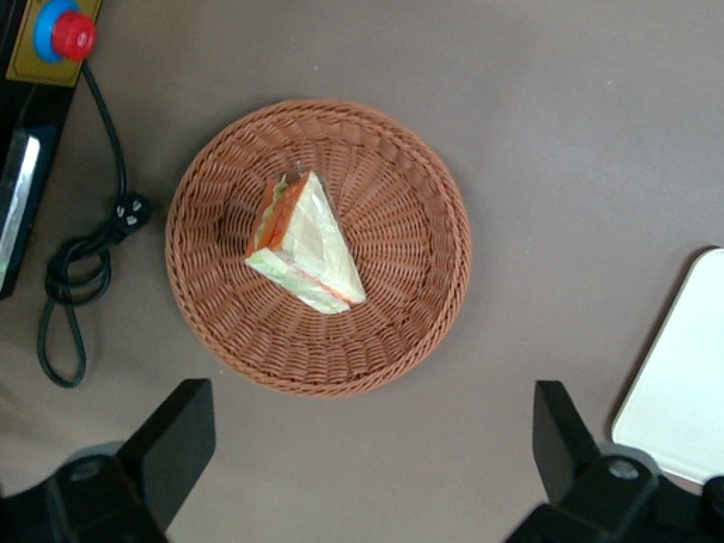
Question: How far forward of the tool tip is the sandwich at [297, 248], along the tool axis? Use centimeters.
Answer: Approximately 29.3 centimeters.

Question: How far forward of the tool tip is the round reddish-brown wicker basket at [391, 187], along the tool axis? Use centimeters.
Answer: Approximately 39.8 centimeters.

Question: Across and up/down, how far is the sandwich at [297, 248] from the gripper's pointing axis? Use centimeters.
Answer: The gripper should go 8.7 centimeters left and 2.6 centimeters down.

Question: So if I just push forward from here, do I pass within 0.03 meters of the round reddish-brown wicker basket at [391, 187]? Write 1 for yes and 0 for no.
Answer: 1

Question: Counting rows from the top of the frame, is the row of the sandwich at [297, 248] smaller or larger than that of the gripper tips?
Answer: The row number is smaller for the sandwich at [297, 248].

